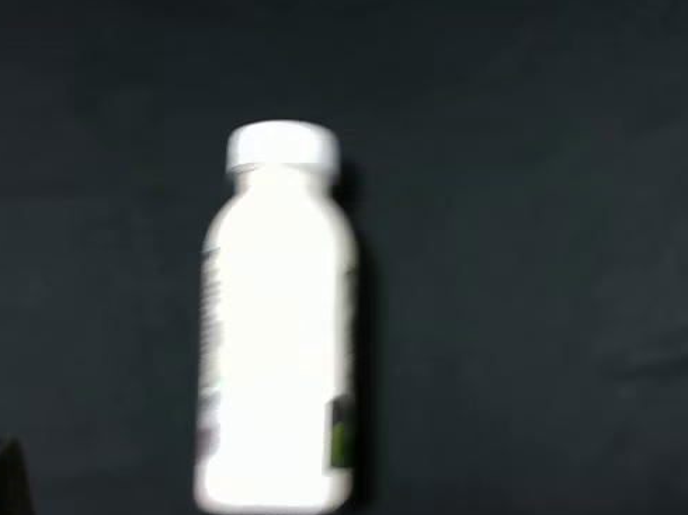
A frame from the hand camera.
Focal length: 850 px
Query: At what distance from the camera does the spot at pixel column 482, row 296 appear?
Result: Approximately 0.377 m.
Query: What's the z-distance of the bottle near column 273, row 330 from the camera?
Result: I'd say 0.319 m.
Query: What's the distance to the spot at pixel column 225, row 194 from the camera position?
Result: Around 0.375 m.
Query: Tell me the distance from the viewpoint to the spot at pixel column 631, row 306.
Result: Estimated at 0.382 m.
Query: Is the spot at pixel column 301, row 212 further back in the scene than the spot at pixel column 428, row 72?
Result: no
